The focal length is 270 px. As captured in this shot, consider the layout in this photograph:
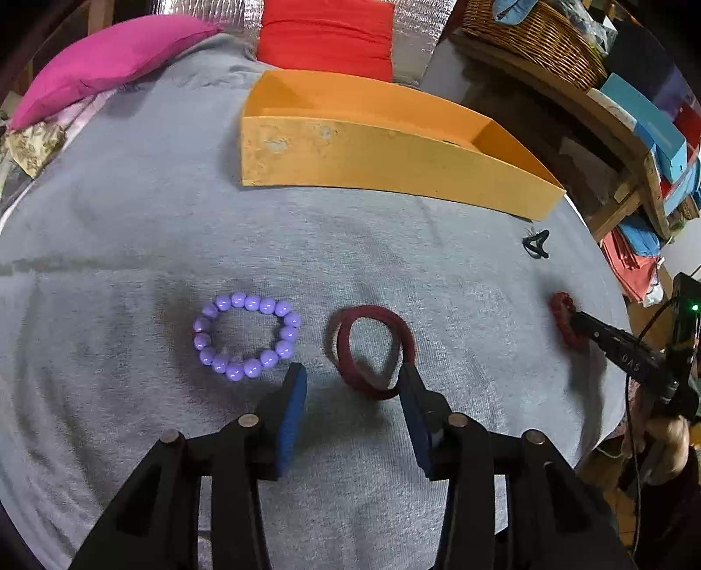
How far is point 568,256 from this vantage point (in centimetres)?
27.4

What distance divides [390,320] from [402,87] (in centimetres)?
33.6

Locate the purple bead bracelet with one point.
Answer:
(246,336)

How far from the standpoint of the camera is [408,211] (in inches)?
8.56

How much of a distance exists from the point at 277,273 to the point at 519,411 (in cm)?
18.5

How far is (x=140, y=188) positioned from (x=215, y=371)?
191 mm

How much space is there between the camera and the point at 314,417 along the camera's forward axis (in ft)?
0.410

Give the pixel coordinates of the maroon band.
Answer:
(373,351)

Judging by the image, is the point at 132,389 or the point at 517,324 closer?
the point at 132,389

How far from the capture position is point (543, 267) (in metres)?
0.237

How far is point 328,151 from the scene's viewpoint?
0.584 ft

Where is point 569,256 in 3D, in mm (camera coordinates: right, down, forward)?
(304, -62, 277)

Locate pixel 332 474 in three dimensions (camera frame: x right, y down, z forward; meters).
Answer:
(-0.009, 0.085, 0.113)

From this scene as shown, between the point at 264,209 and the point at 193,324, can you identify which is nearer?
the point at 193,324

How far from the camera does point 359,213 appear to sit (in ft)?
0.666

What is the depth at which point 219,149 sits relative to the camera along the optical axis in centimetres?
22.1

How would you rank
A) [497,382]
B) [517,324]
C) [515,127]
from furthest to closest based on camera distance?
[515,127]
[517,324]
[497,382]

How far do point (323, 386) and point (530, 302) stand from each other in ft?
0.630

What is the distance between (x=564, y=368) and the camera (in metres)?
0.175
